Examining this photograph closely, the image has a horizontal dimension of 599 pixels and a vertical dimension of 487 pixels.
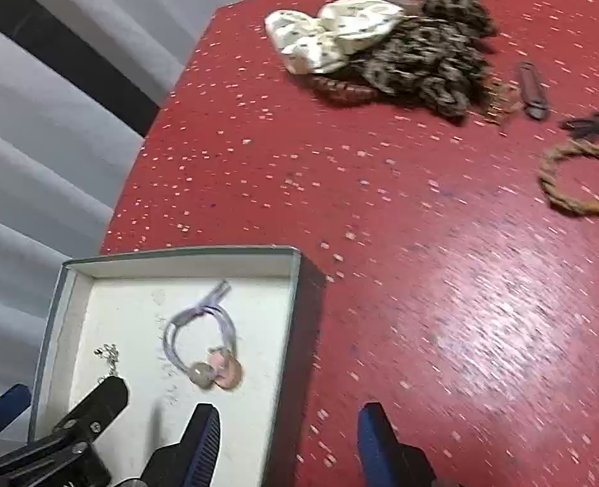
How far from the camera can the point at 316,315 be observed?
200mm

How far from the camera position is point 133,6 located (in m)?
0.481

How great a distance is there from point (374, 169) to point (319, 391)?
0.430 ft

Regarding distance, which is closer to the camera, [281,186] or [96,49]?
[281,186]

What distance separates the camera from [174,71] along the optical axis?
576 millimetres

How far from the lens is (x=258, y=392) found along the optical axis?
19.6 centimetres

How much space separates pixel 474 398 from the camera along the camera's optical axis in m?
0.156

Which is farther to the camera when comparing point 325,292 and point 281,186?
point 281,186

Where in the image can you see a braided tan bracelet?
[585,181]

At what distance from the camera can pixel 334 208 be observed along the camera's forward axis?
22.9 cm

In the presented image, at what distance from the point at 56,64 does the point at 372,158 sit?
500mm

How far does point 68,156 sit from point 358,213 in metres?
0.404

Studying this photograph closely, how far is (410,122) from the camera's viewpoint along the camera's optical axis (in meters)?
0.234

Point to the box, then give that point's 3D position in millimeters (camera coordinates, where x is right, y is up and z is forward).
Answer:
(183, 254), at (-67, -5, 219)

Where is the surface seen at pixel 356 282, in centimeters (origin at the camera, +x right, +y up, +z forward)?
(3.0, -2.0, 20.4)

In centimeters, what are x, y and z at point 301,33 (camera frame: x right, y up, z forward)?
(0.3, 15.7, 26.1)

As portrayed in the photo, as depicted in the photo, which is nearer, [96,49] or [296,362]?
[296,362]

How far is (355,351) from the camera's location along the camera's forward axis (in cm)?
18.8

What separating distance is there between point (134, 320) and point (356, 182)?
0.574 feet
